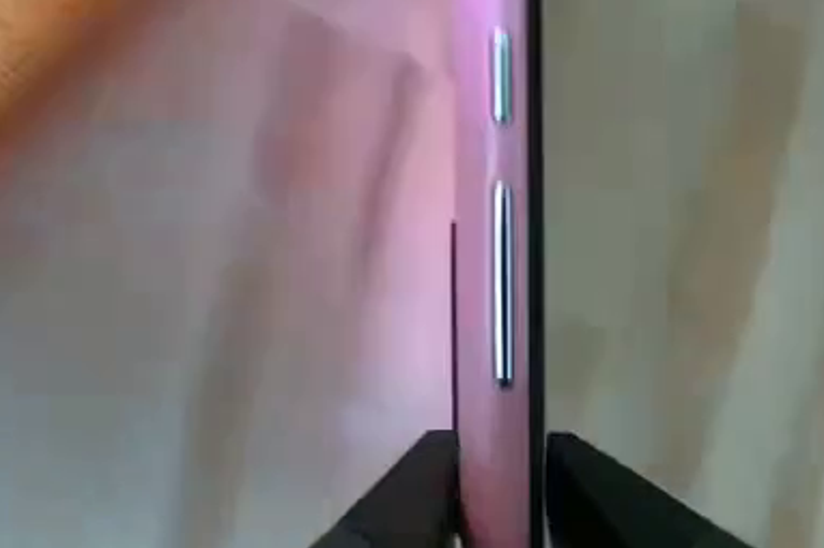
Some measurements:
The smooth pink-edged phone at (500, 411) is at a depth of 3 inches.
